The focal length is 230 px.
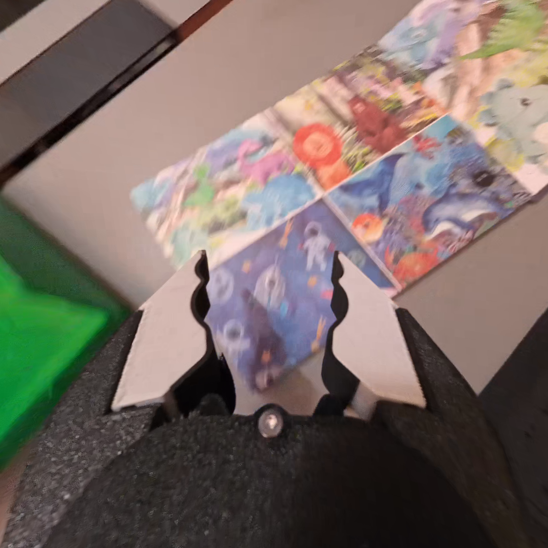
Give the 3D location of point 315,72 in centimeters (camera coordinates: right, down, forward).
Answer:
(4.5, -21.9, 25.0)

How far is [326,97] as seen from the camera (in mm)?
243

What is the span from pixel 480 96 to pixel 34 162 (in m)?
0.469

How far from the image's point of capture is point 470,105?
0.234 metres

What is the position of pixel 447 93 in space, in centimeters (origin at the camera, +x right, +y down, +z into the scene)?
(17.9, -18.7, 23.8)

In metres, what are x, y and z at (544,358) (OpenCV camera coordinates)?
(0.205, 0.064, 0.174)

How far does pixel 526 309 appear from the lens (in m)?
0.196

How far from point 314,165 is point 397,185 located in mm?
82

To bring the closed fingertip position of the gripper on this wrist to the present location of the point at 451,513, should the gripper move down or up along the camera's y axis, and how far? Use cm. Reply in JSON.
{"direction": "down", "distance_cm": 5.6}

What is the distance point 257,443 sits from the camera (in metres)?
0.048

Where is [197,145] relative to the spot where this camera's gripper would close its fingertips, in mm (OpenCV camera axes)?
(-79, -119, 87)

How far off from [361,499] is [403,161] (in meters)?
0.263

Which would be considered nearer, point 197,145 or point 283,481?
point 283,481

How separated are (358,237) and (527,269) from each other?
148mm

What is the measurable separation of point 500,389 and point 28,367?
1.270 ft

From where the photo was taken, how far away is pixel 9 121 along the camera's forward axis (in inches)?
9.95

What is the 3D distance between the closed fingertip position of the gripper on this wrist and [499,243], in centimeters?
21.1

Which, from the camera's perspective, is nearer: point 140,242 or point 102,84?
point 140,242

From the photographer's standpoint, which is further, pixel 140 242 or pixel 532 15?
pixel 532 15

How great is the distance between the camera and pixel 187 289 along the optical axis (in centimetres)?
9.9

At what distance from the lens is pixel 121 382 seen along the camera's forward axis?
0.064 meters

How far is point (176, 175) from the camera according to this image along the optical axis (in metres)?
0.234

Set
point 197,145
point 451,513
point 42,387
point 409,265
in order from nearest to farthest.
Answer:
point 451,513, point 42,387, point 409,265, point 197,145

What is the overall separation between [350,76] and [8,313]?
0.343m

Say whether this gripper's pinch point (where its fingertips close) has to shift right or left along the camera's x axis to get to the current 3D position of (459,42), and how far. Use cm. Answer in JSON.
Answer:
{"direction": "right", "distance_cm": 20.1}

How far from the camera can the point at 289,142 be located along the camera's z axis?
0.235 meters

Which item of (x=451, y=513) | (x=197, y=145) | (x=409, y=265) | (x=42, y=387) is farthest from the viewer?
(x=197, y=145)
